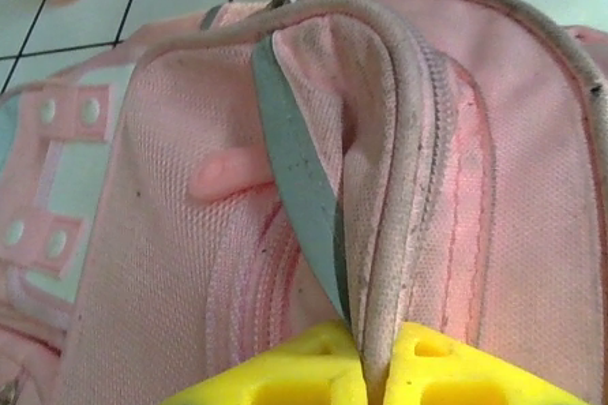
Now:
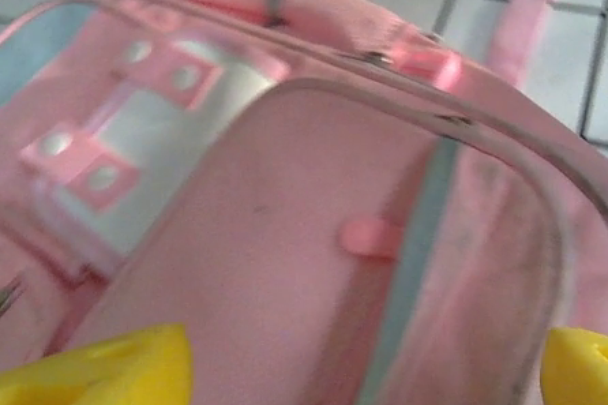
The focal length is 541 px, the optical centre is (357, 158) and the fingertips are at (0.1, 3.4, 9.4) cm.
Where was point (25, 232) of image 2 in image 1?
[14, 323]
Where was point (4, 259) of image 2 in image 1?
[9, 352]
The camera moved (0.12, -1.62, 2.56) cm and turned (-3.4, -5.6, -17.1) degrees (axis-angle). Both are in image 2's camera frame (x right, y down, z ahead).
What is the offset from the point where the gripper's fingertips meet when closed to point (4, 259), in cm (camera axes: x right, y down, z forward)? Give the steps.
Same point in image 1: (9, 352)
Lens distortion: small
Without the rotation = (9, 352) rotated by (3.4, 5.6, 17.1) degrees = (50, 212)
Shift in y = 212 - 259 = -47 px
Pixels from centre = 212 - 158 = 54 px
Depth = (focal length × move down - pixels from centre × move ahead) / shift = (541 × (-1.62) - 54 × 2.56) / (-47) = (-876.42 - 138.24) / (-47) = -1014.66 / (-47) = 21.6 cm
Right of the camera ≈ -14.3 cm
Down from the camera ≈ 4.1 cm
Offset = (right, down, depth) - fingertips = (-14.3, 4.1, 21.6) - (0.1, 3.4, 9.4) = (-14.4, 0.7, 12.2) cm
Between the fingers? no
